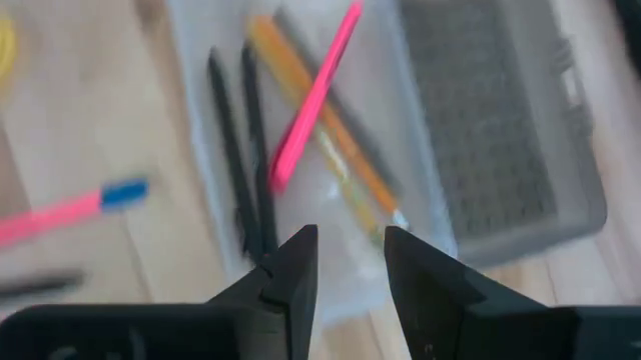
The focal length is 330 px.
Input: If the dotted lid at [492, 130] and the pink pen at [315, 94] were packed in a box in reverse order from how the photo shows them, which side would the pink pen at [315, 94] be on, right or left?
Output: Right.
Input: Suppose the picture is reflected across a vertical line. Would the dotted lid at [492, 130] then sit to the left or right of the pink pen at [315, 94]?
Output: Left.
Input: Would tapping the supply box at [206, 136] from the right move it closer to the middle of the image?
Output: No.
